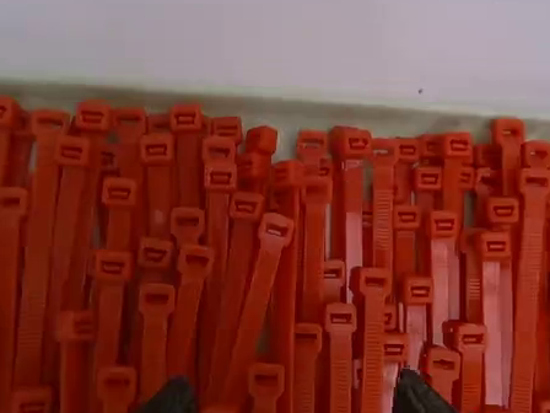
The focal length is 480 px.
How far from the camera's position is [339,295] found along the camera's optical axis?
140 millimetres

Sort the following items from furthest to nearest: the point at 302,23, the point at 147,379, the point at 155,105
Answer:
1. the point at 302,23
2. the point at 155,105
3. the point at 147,379

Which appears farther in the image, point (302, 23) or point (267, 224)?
point (302, 23)

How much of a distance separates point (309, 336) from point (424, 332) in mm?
36

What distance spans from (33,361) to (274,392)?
0.06 metres

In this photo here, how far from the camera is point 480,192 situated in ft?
0.50

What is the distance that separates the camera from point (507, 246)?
142 millimetres

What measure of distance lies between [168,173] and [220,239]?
0.02 meters

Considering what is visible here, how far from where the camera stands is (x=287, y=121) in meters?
0.15

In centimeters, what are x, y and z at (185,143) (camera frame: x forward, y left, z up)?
(14.2, 2.6, 1.8)

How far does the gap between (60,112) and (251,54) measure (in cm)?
6.2

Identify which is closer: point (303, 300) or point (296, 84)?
point (303, 300)

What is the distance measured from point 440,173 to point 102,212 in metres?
0.10

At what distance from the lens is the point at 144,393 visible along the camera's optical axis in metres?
0.12

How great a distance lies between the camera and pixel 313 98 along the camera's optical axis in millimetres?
149

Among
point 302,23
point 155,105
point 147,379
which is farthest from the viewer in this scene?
point 302,23

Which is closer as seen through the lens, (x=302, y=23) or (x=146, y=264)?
(x=146, y=264)

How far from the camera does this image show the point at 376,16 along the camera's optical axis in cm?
17.1

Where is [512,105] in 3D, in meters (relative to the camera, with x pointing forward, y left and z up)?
(0.172, -0.086, 0.037)

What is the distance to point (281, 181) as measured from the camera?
140 mm

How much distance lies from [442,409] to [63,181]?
4.35 inches

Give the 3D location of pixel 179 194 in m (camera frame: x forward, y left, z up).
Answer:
(0.139, 0.027, 0.003)

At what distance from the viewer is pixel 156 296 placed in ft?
0.43
